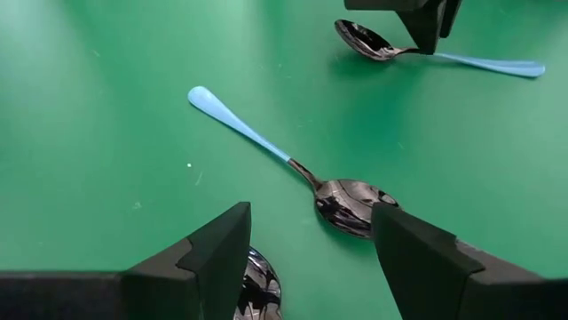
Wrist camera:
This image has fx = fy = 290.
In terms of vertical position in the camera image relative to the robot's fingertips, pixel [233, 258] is further down.
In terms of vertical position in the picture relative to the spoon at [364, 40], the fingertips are further down.
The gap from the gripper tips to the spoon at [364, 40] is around 20.6 cm.
